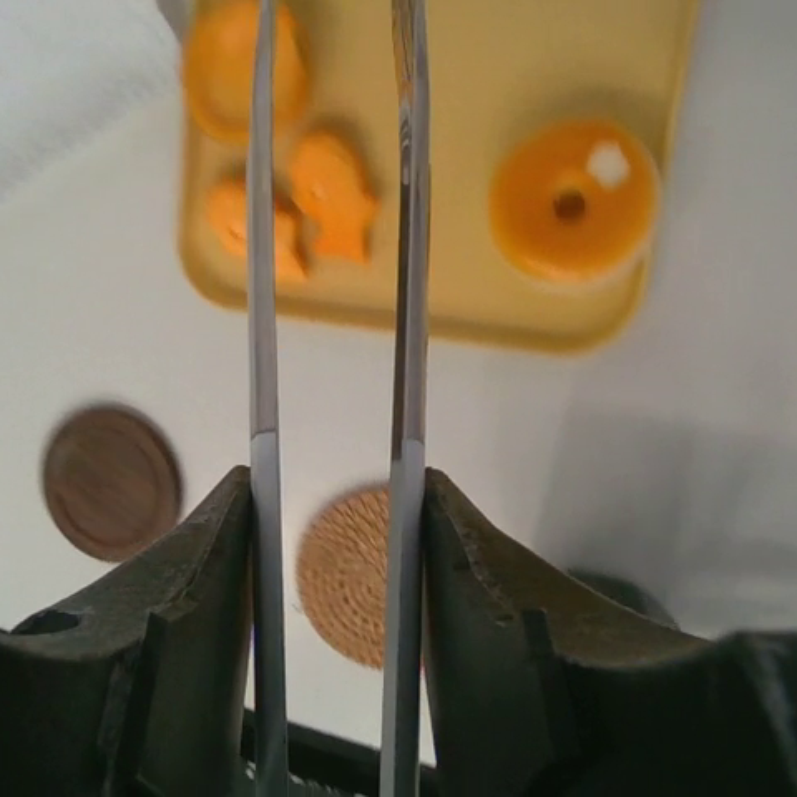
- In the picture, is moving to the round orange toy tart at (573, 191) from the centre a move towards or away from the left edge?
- away from
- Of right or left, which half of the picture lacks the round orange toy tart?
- left
